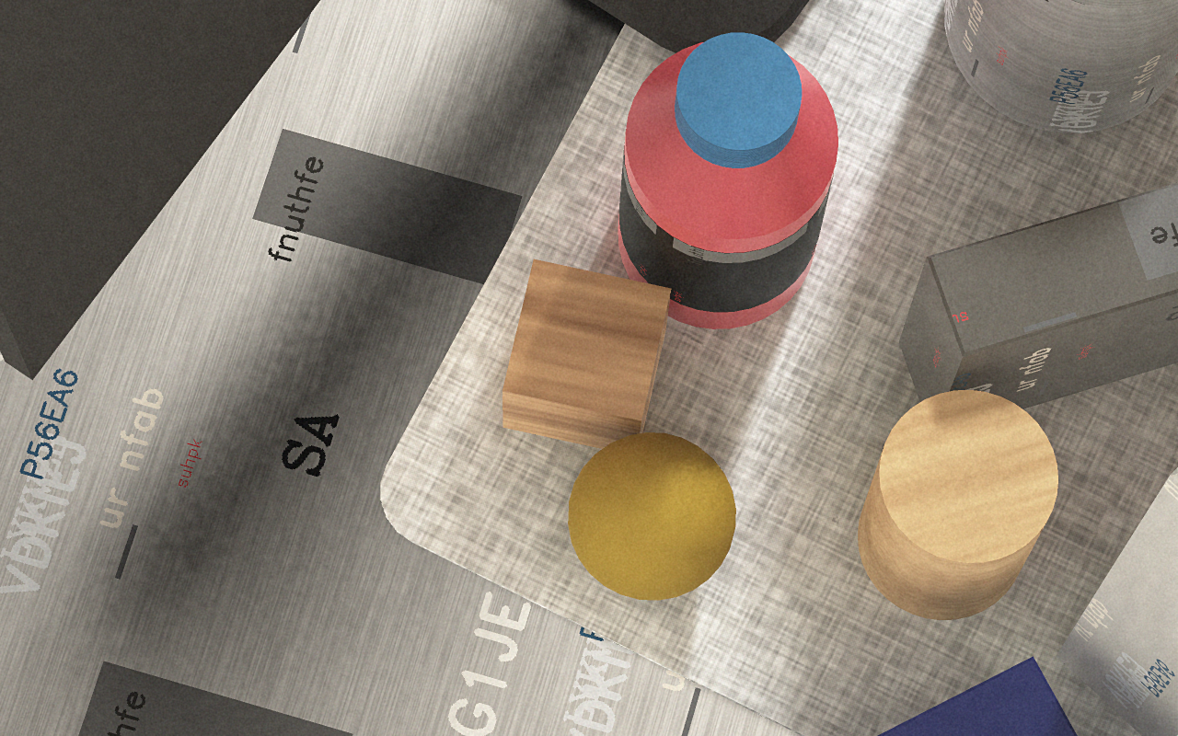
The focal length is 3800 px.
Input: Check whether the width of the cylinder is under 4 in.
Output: Yes
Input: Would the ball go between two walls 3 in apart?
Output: Yes
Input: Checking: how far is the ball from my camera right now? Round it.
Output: Looks like 37 in.
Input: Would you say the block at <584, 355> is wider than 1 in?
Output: Yes
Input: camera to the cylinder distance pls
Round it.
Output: 36 in, roughly.
